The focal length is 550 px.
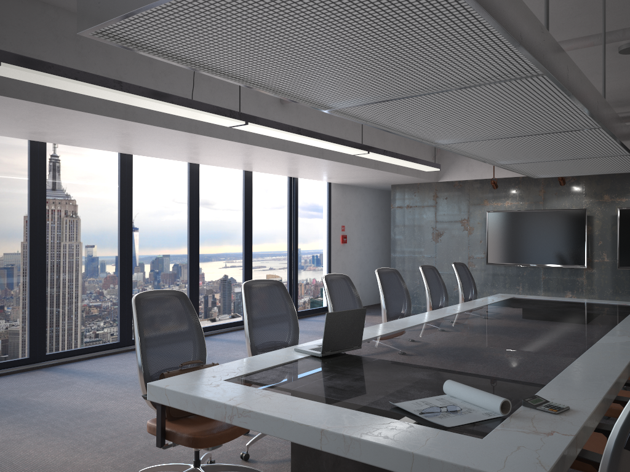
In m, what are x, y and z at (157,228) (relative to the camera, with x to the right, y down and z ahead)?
(-2.18, -0.10, 7.54)

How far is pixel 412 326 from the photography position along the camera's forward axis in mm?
4558

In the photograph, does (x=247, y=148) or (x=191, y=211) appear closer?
(x=247, y=148)

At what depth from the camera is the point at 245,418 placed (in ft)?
7.74

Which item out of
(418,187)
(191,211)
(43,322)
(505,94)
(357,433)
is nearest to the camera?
(357,433)

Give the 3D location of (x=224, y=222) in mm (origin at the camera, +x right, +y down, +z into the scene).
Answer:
(-1424, -217, 8560)

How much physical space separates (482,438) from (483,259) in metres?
8.16

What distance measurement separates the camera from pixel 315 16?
2024 mm

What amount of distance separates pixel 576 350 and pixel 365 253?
8.19 m

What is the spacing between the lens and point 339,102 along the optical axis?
3335 millimetres

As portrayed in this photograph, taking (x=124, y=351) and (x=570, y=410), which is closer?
(x=570, y=410)

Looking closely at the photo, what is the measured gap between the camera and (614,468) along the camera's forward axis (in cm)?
158

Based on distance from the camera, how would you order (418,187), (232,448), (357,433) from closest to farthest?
(357,433) → (232,448) → (418,187)

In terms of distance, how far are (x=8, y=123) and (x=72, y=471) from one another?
3.26 meters

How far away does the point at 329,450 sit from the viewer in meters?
2.09

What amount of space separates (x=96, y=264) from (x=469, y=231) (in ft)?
21.0

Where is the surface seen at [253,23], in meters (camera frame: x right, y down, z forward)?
(-0.24, -0.82, 2.09)

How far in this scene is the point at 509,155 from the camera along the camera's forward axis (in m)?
5.49

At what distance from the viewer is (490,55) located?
245 centimetres

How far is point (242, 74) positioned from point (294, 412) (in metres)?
1.65

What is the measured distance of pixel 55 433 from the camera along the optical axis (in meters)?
4.13

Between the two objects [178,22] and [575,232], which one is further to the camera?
[575,232]

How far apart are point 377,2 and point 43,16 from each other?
3.50 metres
